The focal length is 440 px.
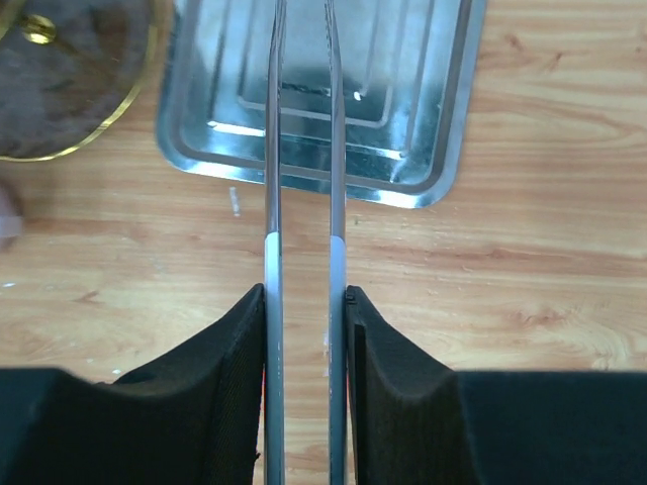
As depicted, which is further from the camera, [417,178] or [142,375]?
[417,178]

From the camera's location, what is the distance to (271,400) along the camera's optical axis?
12.8 centimetres

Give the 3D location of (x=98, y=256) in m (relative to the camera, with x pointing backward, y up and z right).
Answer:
(-0.388, -0.012, -0.201)

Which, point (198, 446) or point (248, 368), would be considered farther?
point (248, 368)

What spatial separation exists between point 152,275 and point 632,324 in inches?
16.60

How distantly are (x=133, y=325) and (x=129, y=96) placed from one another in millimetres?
198

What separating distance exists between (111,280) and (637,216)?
1.518ft

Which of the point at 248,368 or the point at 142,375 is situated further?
the point at 248,368

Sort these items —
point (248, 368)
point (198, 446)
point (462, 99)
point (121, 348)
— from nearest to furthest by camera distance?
point (198, 446)
point (248, 368)
point (462, 99)
point (121, 348)

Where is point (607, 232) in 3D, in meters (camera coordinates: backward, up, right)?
(-0.370, 0.008, 0.244)

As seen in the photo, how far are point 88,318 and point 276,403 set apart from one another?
0.33 m

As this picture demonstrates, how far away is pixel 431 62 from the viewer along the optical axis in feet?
1.21

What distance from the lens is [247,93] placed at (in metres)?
0.38

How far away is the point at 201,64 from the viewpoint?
1.237 ft

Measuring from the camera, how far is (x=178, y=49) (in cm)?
37.3

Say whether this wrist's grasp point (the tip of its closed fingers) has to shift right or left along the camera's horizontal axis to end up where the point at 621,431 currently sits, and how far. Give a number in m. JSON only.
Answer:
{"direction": "right", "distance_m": 0.027}

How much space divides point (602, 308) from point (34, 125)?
0.52 m

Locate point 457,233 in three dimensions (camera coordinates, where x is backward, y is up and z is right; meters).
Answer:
(-0.375, 0.007, 0.116)

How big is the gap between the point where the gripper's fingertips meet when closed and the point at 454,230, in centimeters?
25.6

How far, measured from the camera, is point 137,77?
370 millimetres

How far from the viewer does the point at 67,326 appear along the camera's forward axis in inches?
15.40

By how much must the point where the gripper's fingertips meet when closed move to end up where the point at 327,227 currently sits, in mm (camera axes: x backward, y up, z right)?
(-230, 31, 8)

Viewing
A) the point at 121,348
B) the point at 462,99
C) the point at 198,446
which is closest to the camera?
the point at 198,446

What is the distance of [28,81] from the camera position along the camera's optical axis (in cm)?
38.3

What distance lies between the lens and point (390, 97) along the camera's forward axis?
372 millimetres

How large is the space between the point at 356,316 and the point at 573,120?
351 millimetres

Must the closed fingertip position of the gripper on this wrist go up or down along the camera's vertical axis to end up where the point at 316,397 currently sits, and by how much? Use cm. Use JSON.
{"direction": "down", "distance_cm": 11.8}
